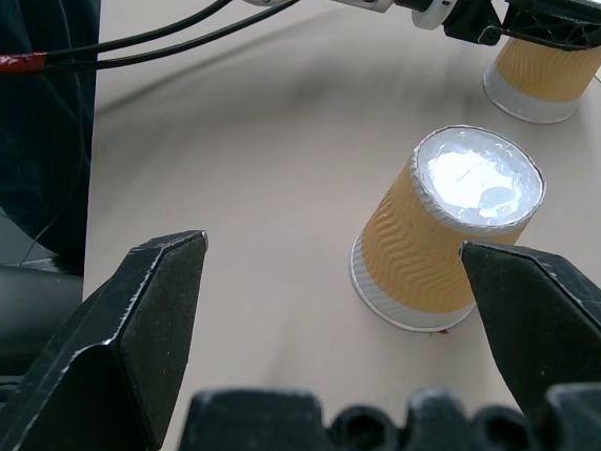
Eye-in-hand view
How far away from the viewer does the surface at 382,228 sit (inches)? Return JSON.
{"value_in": 7.6}
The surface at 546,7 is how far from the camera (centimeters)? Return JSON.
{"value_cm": 24.5}
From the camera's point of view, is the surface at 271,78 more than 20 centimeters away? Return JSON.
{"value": true}
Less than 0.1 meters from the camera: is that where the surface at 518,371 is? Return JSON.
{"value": true}
